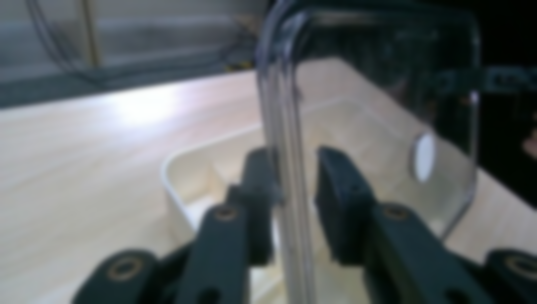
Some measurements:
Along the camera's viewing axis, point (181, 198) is 28.2 cm out.
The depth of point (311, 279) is 10.5 cm.
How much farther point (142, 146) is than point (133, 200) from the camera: 4.8 cm.
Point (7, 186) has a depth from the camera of 25.2 cm.
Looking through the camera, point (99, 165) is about 29.4 cm away.
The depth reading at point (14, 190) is 25.2 cm.
